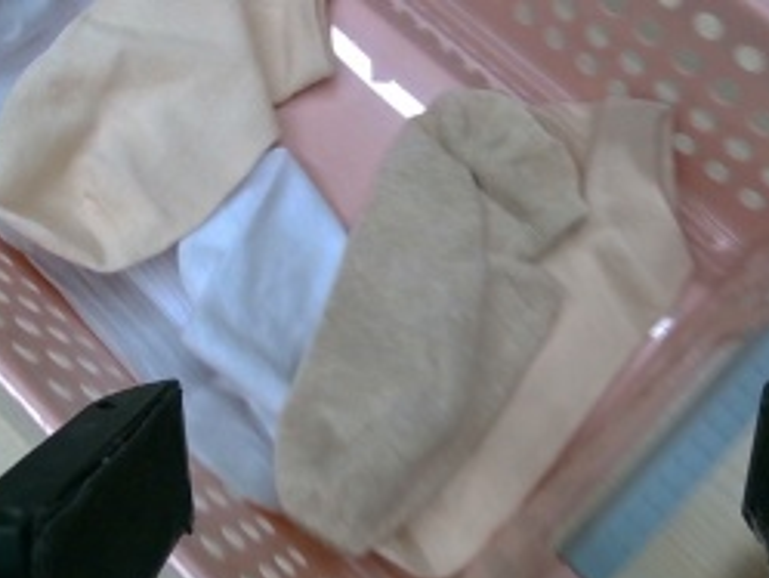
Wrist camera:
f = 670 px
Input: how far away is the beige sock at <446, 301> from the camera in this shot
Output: 9.2 inches
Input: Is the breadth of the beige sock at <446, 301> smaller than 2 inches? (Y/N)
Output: N
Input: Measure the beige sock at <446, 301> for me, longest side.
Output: 6.5 inches
